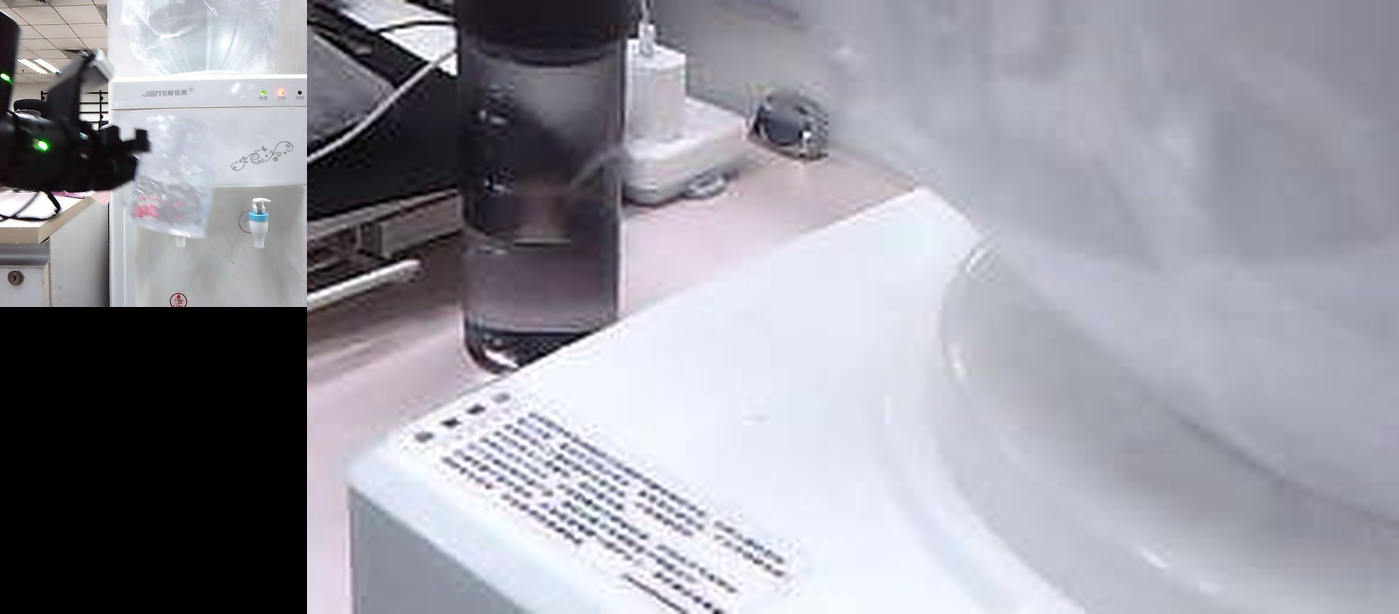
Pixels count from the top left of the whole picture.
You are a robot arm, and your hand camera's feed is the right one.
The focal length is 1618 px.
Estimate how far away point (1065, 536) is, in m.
0.274
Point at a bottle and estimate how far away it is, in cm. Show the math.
Location: (540, 126)
Endpoints: (462, 121), (626, 121)
Apparent span = 626 − 462 = 164 px
Real span ≈ 6.8 cm
Depth = focal length × real span / apparent span = 1618 × 6.8 / 164 = 67.1 cm
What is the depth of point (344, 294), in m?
0.720
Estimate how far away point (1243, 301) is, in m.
0.211
